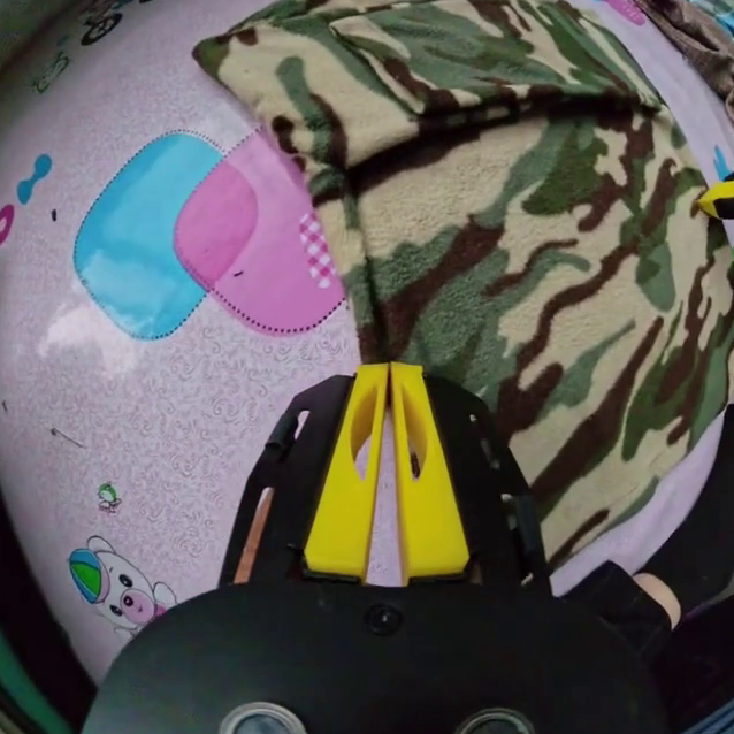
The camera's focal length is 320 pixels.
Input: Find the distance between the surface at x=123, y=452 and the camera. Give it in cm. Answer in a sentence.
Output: The estimated depth of the surface at x=123, y=452 from the camera is 18.9cm.
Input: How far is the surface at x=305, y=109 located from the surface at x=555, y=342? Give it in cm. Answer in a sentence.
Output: distance from the surface at x=305, y=109 to the surface at x=555, y=342 is roughly 22.1cm
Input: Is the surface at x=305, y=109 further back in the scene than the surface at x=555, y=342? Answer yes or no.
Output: no
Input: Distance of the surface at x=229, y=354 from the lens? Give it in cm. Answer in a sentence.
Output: The distance between the camera and the surface at x=229, y=354 comes out to 19.2cm.
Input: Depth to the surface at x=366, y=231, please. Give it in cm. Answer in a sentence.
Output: The surface at x=366, y=231 appears at a camera distance of 18.5cm.
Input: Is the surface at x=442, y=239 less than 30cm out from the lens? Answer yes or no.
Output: yes
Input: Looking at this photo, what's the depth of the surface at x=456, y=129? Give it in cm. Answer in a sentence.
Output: The surface at x=456, y=129 lies at roughly 18.7cm from the camera.
